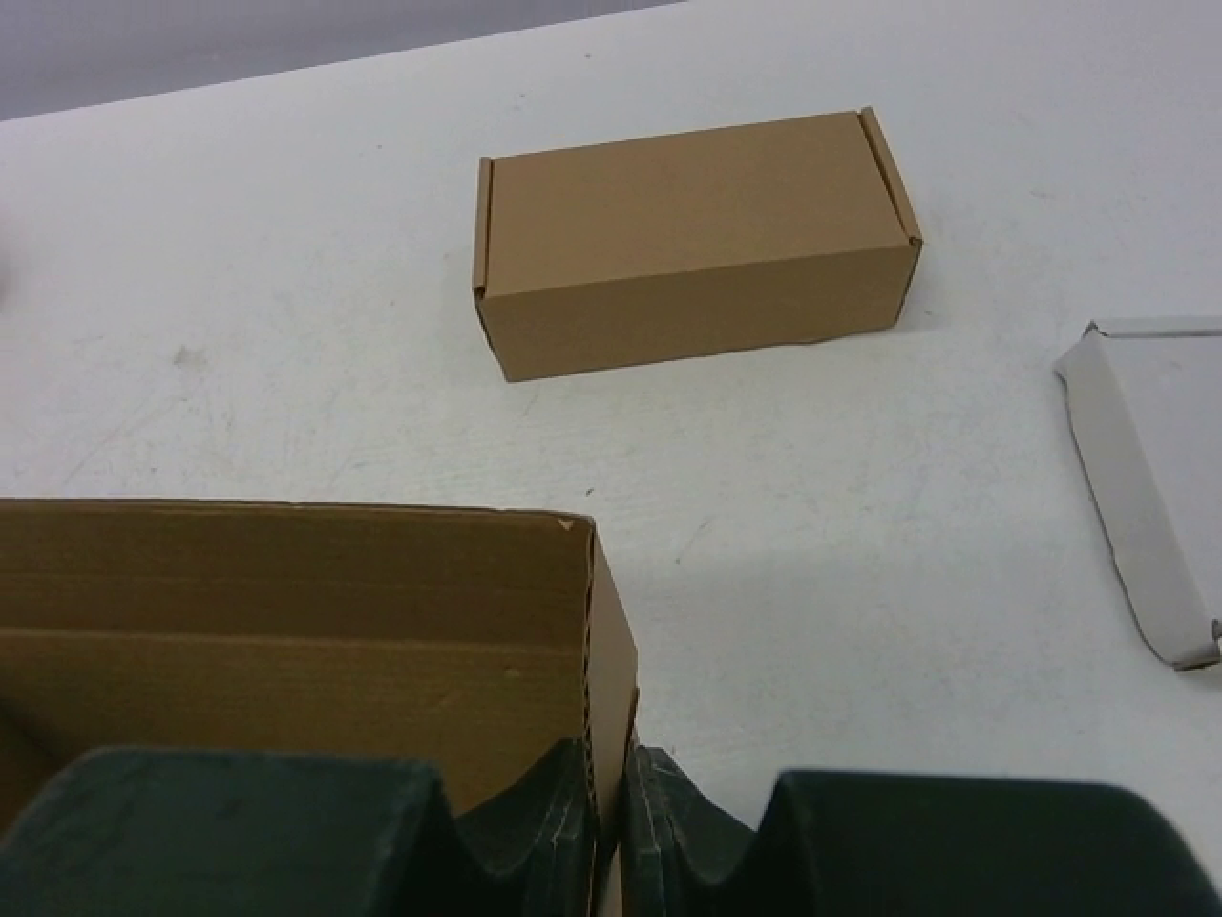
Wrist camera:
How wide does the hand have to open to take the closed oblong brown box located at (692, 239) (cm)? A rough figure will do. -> approx. 10 cm
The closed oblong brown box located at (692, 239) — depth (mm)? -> approx. 301 mm
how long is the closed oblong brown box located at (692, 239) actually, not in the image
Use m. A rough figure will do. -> approx. 0.18 m
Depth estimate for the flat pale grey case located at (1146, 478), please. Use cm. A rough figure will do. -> approx. 25 cm
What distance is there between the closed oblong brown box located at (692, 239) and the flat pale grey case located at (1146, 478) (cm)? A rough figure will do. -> approx. 18 cm
